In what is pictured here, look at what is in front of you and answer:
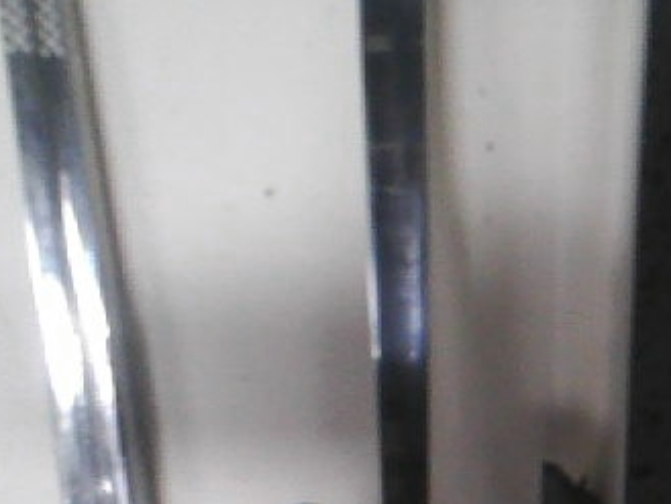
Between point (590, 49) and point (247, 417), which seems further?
point (247, 417)

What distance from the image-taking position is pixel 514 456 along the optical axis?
13.0 centimetres

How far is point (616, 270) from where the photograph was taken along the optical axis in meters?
0.122

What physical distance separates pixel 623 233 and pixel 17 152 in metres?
0.078

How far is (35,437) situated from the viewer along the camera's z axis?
145 mm

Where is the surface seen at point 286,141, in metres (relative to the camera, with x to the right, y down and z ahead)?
(-0.006, -0.014, 0.128)

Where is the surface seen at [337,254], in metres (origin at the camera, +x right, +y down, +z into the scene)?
(0.000, 0.000, 0.130)

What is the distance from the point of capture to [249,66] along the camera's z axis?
12.6 cm

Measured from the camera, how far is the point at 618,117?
0.116 metres

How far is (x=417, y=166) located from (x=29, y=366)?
0.061m

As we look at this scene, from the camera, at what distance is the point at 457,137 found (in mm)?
123

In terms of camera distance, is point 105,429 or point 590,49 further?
point 105,429

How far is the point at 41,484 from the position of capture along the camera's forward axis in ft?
0.481

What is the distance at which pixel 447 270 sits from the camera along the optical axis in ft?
0.416

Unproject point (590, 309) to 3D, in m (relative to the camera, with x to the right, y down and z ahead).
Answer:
(0.032, 0.007, 0.123)

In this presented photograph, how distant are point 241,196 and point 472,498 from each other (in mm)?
50

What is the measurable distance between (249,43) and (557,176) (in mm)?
41

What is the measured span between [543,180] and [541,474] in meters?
0.038

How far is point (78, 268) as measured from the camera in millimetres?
137
